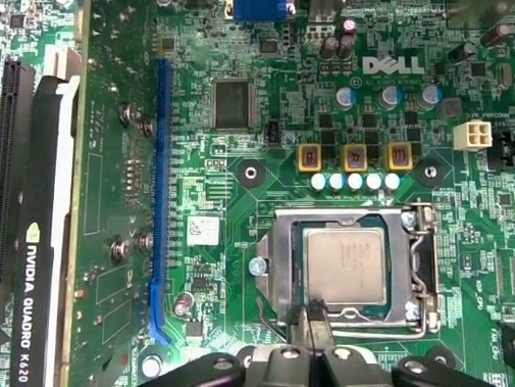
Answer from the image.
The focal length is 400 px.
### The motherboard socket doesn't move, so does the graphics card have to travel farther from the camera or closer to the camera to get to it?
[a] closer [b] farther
[b] farther

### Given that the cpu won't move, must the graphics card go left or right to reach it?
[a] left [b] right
[b] right

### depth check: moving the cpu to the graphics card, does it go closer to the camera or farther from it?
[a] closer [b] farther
[a] closer

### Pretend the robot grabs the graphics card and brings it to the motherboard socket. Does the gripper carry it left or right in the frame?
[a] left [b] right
[b] right

